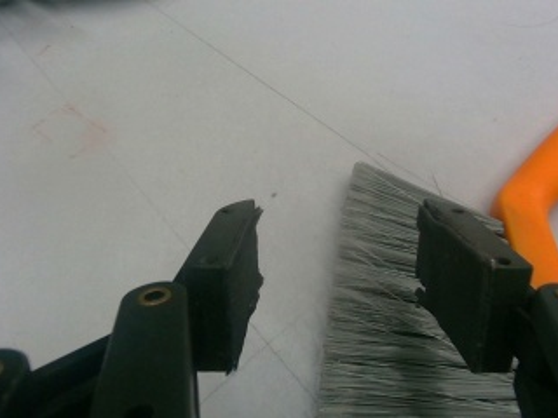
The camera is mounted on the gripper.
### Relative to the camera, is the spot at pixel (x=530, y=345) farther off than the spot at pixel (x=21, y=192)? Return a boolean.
false

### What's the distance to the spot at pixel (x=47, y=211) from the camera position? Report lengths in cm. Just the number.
19.2

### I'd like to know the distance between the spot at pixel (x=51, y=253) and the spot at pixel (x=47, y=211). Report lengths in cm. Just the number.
2.5

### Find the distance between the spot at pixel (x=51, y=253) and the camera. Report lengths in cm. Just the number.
17.8

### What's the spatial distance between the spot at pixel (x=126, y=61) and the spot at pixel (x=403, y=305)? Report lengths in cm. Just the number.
22.7

